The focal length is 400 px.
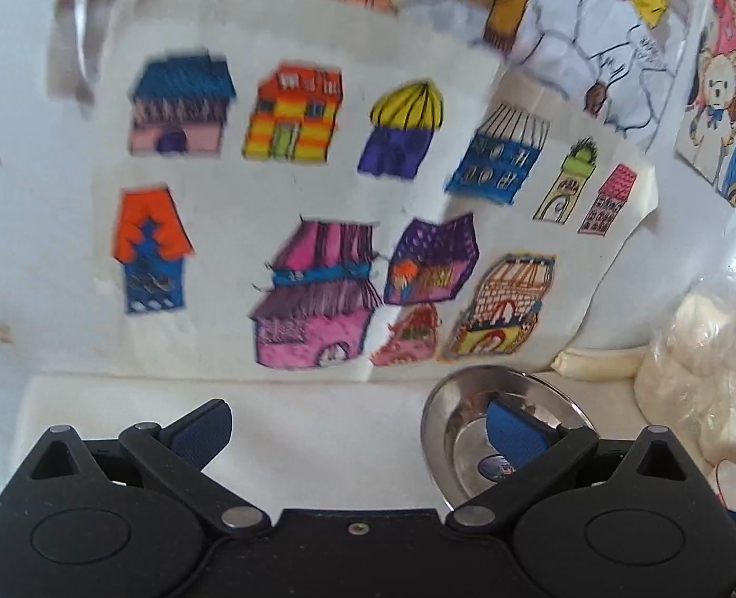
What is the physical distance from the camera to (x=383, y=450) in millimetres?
244

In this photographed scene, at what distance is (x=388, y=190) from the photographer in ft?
0.671

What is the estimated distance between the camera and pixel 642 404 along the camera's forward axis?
33.2cm

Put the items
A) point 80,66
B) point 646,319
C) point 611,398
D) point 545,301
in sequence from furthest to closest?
point 646,319 > point 611,398 > point 545,301 > point 80,66

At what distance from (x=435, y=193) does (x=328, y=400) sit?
0.152 m

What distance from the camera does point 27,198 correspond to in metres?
0.143

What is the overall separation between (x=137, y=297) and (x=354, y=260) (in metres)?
0.129

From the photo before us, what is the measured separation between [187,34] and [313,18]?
5.5cm

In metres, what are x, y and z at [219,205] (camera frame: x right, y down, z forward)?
(-0.073, -0.047, 0.184)

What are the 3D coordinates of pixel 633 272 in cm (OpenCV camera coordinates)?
(25.6, -2.7, 32.1)

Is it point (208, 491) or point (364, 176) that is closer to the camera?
point (208, 491)

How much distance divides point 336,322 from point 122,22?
0.211m

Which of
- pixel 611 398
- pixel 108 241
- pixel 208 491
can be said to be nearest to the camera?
pixel 208 491

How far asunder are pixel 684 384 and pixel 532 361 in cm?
17.1

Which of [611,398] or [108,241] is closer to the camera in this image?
[108,241]

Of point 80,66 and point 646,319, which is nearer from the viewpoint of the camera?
point 80,66

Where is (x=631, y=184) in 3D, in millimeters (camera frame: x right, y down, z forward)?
(202, -89, 246)

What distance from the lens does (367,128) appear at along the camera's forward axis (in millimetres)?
180

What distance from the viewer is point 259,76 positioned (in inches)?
5.93

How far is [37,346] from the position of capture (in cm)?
19.4

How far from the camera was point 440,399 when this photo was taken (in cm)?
26.5

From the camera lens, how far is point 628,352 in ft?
1.228

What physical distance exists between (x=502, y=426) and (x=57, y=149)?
0.225 metres
